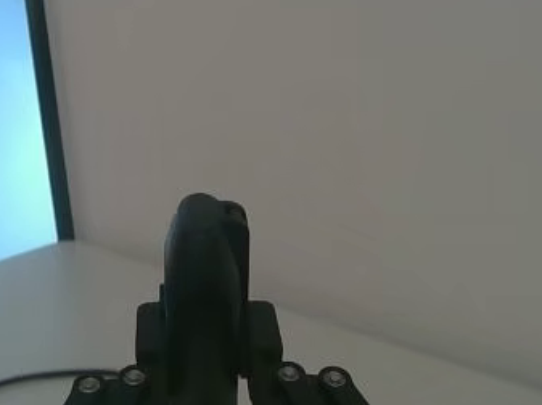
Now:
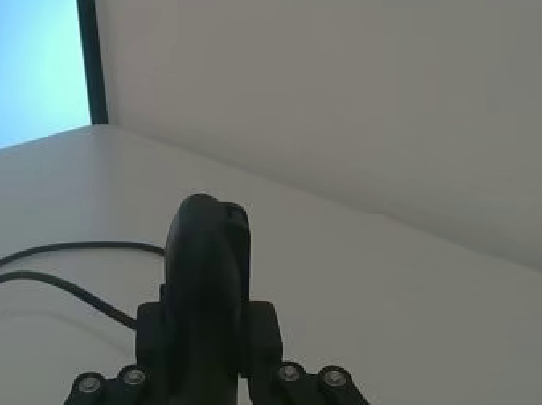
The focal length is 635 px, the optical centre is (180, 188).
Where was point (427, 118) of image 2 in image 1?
[384, 232]
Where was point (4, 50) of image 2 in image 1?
out of view
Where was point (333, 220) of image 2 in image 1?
[302, 336]
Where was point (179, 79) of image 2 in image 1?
[143, 196]
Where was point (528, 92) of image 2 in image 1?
[476, 208]
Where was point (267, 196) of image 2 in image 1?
hidden
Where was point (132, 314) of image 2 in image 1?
out of view
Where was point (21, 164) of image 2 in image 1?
out of view
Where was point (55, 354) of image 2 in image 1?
out of view
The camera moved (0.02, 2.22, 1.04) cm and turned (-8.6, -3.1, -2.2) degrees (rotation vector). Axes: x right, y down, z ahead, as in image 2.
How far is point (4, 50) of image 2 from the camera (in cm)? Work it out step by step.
Match in image 1: out of view, so can't triangulate
Depth: about 111.5 cm
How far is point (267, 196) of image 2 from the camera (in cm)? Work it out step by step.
Match in image 1: hidden, so can't triangulate
Depth: about 59.0 cm
